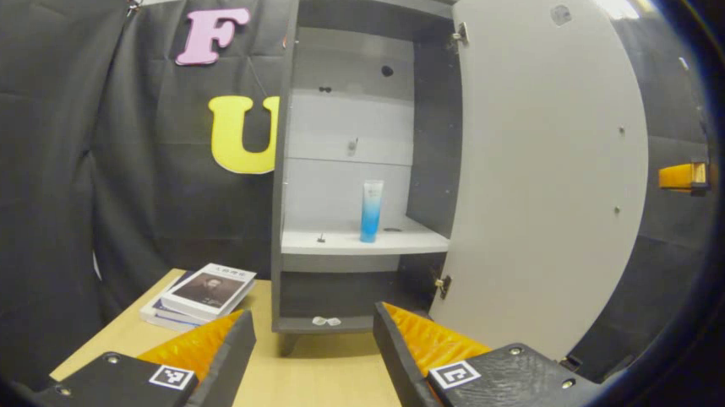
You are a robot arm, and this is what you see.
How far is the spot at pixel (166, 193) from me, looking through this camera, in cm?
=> Around 87.8 cm.
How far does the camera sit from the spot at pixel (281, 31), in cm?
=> The camera is 93.7 cm from the spot at pixel (281, 31).
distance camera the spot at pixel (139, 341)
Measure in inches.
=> Depth: 16.9 in.
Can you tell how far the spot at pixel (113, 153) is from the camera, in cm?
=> Its depth is about 74.5 cm.
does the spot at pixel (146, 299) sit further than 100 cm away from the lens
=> no
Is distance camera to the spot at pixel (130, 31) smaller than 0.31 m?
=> no
